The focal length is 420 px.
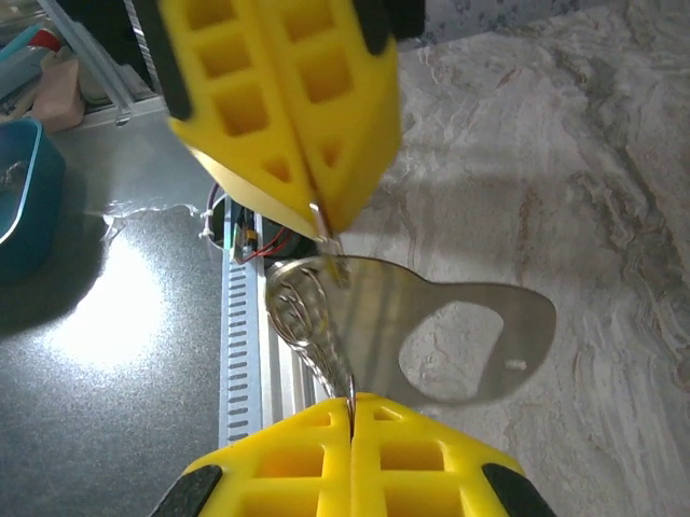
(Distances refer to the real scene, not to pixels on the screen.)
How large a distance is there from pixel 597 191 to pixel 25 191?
2.110 ft

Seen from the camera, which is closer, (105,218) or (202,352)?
(202,352)

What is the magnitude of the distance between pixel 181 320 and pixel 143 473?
144mm

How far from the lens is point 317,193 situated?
0.089m

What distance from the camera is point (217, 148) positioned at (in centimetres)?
8.8

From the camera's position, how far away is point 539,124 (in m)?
0.504

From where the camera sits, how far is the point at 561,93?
0.528 meters

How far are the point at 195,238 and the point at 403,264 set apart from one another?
24.6 centimetres

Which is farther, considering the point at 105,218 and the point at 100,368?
the point at 105,218

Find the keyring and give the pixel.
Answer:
(305, 310)

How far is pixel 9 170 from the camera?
23.79 inches

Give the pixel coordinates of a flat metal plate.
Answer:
[474, 334]

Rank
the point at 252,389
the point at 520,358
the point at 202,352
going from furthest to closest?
the point at 202,352, the point at 252,389, the point at 520,358

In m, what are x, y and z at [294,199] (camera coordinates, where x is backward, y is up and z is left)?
(-0.089, 0.012, 0.011)

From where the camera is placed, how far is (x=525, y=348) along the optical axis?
36.4 cm

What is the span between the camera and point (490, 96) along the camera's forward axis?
54.6cm

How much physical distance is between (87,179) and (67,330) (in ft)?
0.778

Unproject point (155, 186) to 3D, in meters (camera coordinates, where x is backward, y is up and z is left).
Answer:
(-0.553, 0.095, 0.252)

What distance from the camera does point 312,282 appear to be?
0.367 ft
